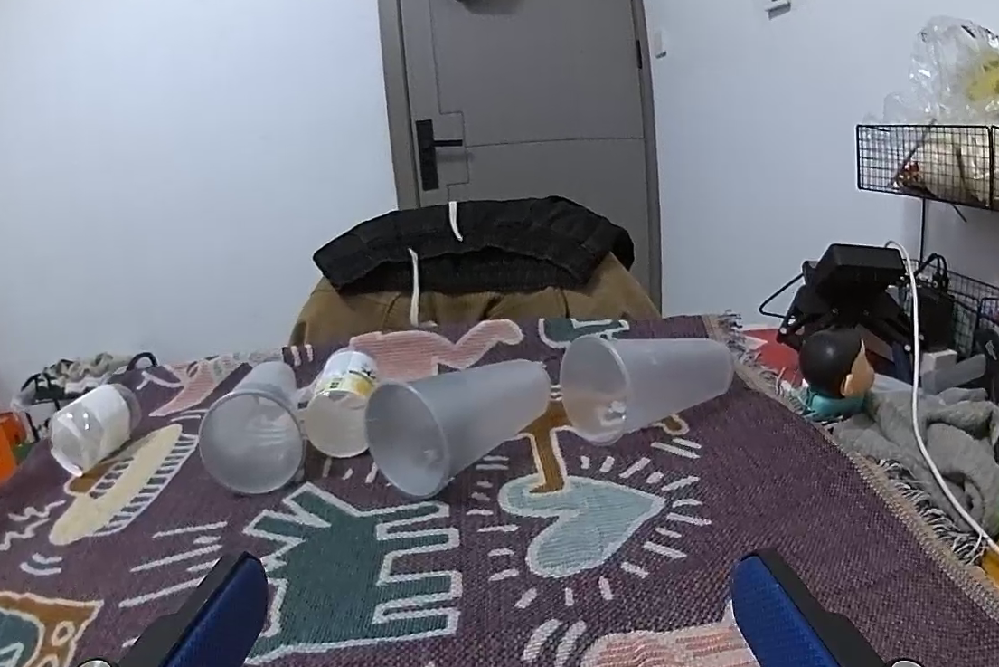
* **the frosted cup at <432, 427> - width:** 7 cm
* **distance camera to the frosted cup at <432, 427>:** 36 cm
